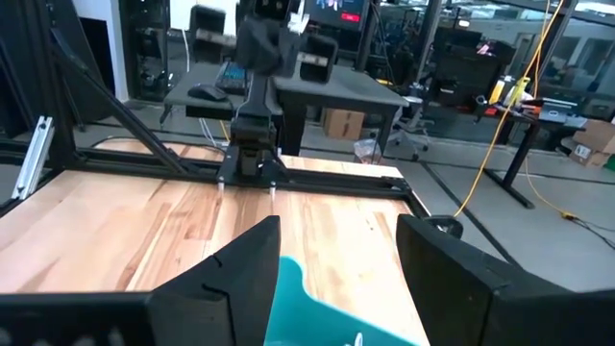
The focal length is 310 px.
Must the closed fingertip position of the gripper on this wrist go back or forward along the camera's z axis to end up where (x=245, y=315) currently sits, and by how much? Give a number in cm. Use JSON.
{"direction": "back", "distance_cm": 4.2}

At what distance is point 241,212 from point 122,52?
3.38 m

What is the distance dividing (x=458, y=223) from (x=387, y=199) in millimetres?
158

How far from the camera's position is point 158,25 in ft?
10.27

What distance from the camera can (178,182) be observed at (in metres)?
0.64

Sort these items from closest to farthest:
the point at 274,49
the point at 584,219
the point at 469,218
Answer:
the point at 274,49
the point at 469,218
the point at 584,219

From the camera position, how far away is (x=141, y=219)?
51.7cm

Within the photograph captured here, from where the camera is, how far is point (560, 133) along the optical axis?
4.29 metres

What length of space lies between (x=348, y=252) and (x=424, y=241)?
0.46 meters

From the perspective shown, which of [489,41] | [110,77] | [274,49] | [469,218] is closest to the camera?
[274,49]

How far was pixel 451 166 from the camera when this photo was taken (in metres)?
3.28

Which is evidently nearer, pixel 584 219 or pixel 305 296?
pixel 305 296

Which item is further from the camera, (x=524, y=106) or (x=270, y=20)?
(x=524, y=106)

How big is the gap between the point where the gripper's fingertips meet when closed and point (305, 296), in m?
0.26

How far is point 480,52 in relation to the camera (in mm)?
2016

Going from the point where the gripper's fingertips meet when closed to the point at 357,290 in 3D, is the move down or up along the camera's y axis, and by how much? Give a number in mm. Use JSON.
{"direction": "down", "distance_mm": 157}

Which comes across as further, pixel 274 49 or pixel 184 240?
pixel 184 240

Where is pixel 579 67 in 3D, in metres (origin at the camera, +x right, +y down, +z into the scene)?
(3.281, -1.290, 3.789)

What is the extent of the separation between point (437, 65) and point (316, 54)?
6.062 ft

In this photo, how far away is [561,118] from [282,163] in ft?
8.63

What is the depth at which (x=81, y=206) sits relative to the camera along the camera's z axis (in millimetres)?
520

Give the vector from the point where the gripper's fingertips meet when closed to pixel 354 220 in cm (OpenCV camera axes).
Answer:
(7.0, 7.7, 50.9)

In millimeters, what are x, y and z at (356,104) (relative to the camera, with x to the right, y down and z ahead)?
(141, -222, 1012)

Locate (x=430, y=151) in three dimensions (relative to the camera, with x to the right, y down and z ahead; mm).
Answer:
(1341, -242, 3577)

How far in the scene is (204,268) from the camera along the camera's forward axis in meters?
0.07

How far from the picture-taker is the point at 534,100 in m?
2.44

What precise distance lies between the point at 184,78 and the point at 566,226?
3.02 metres
